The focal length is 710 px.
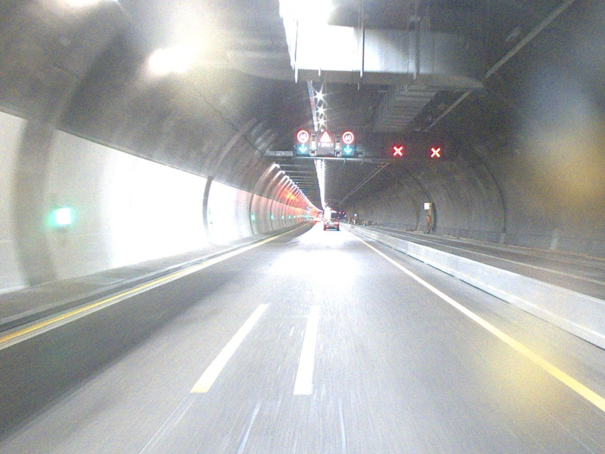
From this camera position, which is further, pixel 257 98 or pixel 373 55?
pixel 257 98

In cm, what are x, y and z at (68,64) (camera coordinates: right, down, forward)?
(-449, -298, 1401)

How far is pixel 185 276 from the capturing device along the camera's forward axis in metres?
18.3

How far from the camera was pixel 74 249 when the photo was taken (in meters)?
16.4

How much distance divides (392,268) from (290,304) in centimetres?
992

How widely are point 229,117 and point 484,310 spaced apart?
63.5 feet

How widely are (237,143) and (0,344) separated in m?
27.1

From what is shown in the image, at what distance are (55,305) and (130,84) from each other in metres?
7.34

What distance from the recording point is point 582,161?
28.5 meters

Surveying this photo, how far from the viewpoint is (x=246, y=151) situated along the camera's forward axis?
39.2 m

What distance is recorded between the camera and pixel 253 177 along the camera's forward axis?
4959 cm

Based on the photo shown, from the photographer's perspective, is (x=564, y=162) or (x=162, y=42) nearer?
(x=162, y=42)

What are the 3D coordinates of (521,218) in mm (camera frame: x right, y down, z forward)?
(12476, -457, 40107)

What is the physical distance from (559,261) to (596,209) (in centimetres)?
416

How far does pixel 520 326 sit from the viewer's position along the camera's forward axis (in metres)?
10.2

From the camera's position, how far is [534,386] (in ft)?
21.6

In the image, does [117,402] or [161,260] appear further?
[161,260]

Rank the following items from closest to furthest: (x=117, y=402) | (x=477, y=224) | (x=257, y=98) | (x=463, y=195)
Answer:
(x=117, y=402)
(x=257, y=98)
(x=477, y=224)
(x=463, y=195)

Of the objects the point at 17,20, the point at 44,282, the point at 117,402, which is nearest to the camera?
the point at 117,402

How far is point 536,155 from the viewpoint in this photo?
33.4 metres

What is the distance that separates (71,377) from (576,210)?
28.0 m

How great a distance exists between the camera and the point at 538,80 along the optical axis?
2623 cm

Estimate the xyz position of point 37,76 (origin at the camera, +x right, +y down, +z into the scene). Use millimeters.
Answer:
(-4756, -2576, 13146)
